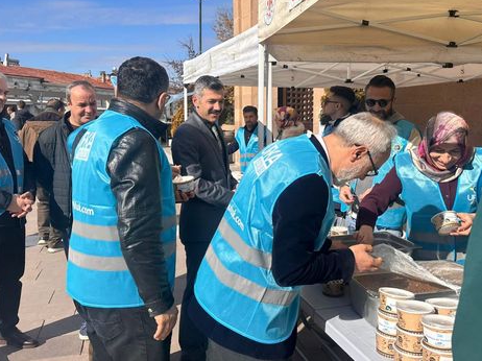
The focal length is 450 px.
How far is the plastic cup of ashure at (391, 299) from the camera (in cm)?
156.2
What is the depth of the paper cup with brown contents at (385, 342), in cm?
151.3
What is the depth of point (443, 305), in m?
1.517
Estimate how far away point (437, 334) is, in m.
1.319
